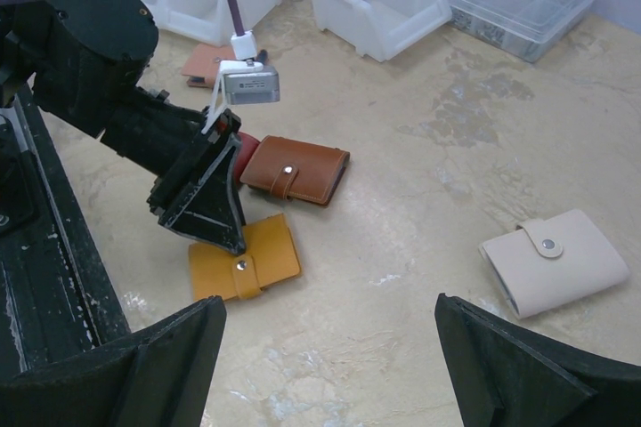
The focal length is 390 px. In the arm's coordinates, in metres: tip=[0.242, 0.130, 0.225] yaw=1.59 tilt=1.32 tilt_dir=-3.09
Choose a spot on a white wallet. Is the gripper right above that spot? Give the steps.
White wallet: pixel (555, 260)
Where the gripper would land: (364, 398)
Error right in the picture ≈ 0.176 m
Error up in the picture ≈ 0.103 m
Picture right, in the arm's axes = (cos(yaw), sin(yaw)) = (cos(1.59), sin(1.59)) = (-0.019, 1.000)
Picture up, in the arm's axes = (-sin(yaw), cos(yaw)) = (-1.000, -0.019)
Move = error right · picture right + error up · picture up = 0.176 · (-0.019, 1.000) + 0.103 · (-1.000, -0.019) = (-0.106, 0.174) m
New position = tip + move = (0.242, 0.130) + (-0.106, 0.174) = (0.136, 0.304) m
Length of the move = √((-0.106)² + 0.174²) = 0.204 m
Lined up (within 0.02 m)? 0.204 ≥ 0.02, so no
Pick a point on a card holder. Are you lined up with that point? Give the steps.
Card holder: pixel (230, 276)
Where the gripper would land: (364, 398)
Error right in the picture ≈ -0.122 m
Error up in the picture ≈ 0.108 m
Picture right, in the arm's axes = (cos(yaw), sin(yaw)) = (cos(1.59), sin(1.59)) = (-0.019, 1.000)
Picture up, in the arm's axes = (-sin(yaw), cos(yaw)) = (-1.000, -0.019)
Move = error right · picture right + error up · picture up = -0.122 · (-0.019, 1.000) + 0.108 · (-1.000, -0.019) = (-0.106, -0.124) m
New position = tip + move = (0.242, 0.130) + (-0.106, -0.124) = (0.136, 0.006) m
Length of the move = √((-0.106)² + (-0.124)²) = 0.163 m
Lined up (within 0.02 m)? 0.163 ≥ 0.02, so no
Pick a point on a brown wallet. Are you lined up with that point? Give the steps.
Brown wallet: pixel (296, 168)
Where the gripper would land: (364, 398)
Error right in the picture ≈ -0.061 m
Error up in the picture ≈ 0.229 m
Picture right, in the arm's axes = (cos(yaw), sin(yaw)) = (cos(1.59), sin(1.59)) = (-0.019, 1.000)
Picture up, in the arm's axes = (-sin(yaw), cos(yaw)) = (-1.000, -0.019)
Move = error right · picture right + error up · picture up = -0.061 · (-0.019, 1.000) + 0.229 · (-1.000, -0.019) = (-0.228, -0.065) m
New position = tip + move = (0.242, 0.130) + (-0.228, -0.065) = (0.014, 0.065) m
Length of the move = √((-0.228)² + (-0.065)²) = 0.237 m
Lined up (within 0.02 m)? 0.237 ≥ 0.02, so no
